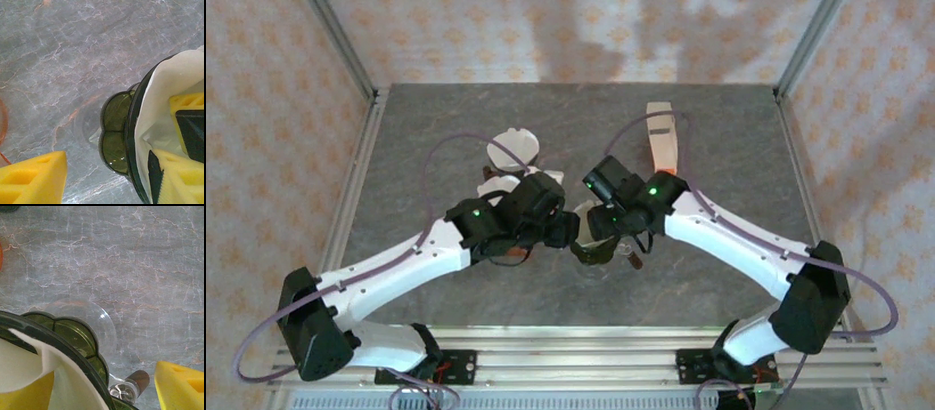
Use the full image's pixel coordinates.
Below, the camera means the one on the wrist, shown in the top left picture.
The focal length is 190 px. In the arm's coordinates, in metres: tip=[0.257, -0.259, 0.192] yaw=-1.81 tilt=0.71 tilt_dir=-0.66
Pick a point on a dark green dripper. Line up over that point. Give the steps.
Dark green dripper: pixel (117, 123)
Where the gripper would land: (66, 138)
Offset right in the image ≈ 0.030 m
Offset up in the image ≈ 0.019 m
Image right, in the arm's axes = (cos(yaw), sin(yaw)) = (cos(-1.81), sin(-1.81)) = (-0.237, -0.972)
Image up, in the arm's axes = (-sin(yaw), cos(yaw)) = (0.972, -0.237)
Move = offset right × image right + offset up × image up = 0.030 × (-0.237, -0.972) + 0.019 × (0.972, -0.237) = (0.011, -0.034) m
Target = tip + move = (0.257, -0.259) + (0.011, -0.034) = (0.268, -0.293) m
Distance to move = √(0.011² + (-0.034)²) = 0.036 m
Already lined up (within 0.02 m)? 0.036 ≥ 0.02, so no
